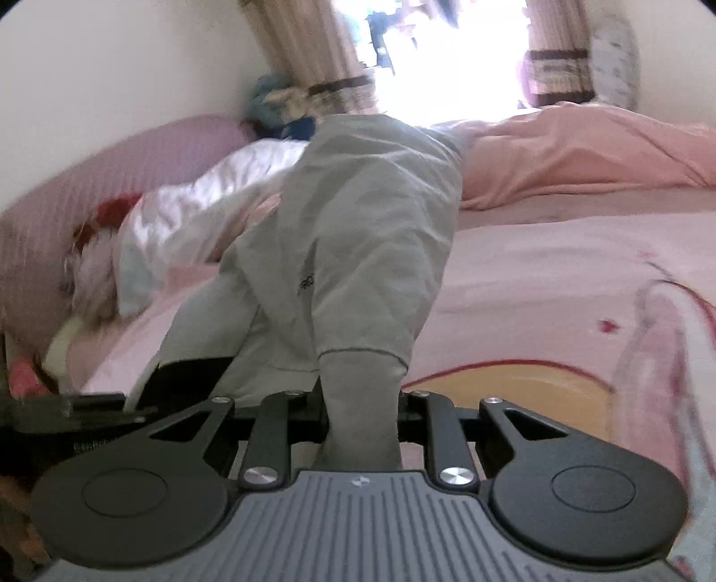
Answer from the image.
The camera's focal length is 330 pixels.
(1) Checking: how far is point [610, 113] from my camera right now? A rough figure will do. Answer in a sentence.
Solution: Point [610, 113] sits about 0.54 m away.
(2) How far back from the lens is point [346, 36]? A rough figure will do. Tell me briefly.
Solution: About 1.78 m.
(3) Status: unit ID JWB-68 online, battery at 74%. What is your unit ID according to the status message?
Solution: My unit ID is JWB-68.
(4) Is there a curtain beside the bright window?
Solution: Yes, there are curtains beside the window.
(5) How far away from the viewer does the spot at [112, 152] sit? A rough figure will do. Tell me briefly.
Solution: Estimated at 1.12 m.
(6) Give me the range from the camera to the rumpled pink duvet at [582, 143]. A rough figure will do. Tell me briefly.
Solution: Somewhere near 0.55 m.
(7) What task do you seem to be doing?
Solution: Handling or folding a grey garment
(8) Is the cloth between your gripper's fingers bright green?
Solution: No, that cloth is pale grey.
